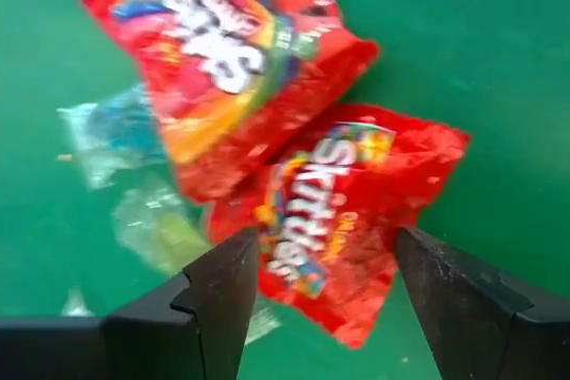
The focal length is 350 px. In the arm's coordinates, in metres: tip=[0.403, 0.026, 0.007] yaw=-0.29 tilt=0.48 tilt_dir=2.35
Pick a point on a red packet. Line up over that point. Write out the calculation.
Red packet: at (334, 215)
Where the gripper would land: (338, 245)
Gap right in the picture ≈ 0.001 m
Gap up in the picture ≈ 0.011 m
Picture right, in the arm's axes = (cos(yaw), sin(yaw)) = (cos(-0.29), sin(-0.29)) = (0.958, -0.286)
Picture up, in the arm's axes = (-sin(yaw), cos(yaw)) = (0.286, 0.958)
Move = gap right × picture right + gap up × picture up = 0.001 × (0.958, -0.286) + 0.011 × (0.286, 0.958) = (0.004, 0.010) m
New position = tip + move = (0.403, 0.026) + (0.004, 0.010) = (0.407, 0.036) m
Length of the move = √(0.004² + 0.010²) = 0.011 m
Lined up before the move (within 0.02 m)? 0.011 < 0.02, so yes
